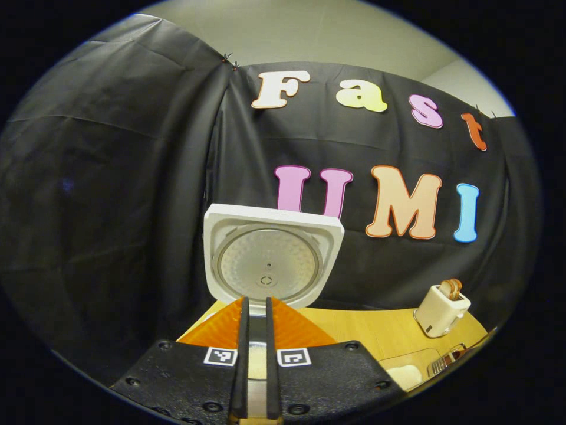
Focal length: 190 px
Depth reading at pixel (126, 301)? A rough figure will do. -> 388 millimeters.
Depth reading at pixel (187, 223)? A rough figure will do. -> 636 millimeters.
Depth reading at pixel (260, 202)? A rough figure will do. -> 739 millimeters.
Depth reading at pixel (282, 157)? A rough figure will do. -> 730 millimeters.
Depth reading at pixel (350, 288)? A rough figure will do. -> 670 millimeters.
Depth reading at pixel (262, 255)? A rough figure will do. -> 304 millimeters.
Camera distance of pixel (256, 200)? A rough figure will do. -> 737 millimeters.
